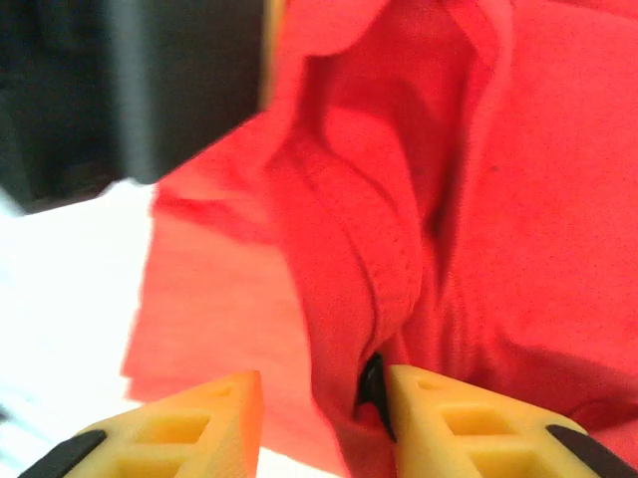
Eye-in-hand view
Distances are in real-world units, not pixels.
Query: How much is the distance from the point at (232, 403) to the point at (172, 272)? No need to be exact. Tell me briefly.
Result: roughly 11 cm
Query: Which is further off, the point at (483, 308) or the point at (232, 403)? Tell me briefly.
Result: The point at (483, 308).
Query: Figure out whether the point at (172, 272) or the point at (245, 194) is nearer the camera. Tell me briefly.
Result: The point at (245, 194) is in front.
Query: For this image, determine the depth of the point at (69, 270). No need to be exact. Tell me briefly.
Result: Around 18 cm.
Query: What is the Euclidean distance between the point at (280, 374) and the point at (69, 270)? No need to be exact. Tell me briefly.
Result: Close to 11 cm.
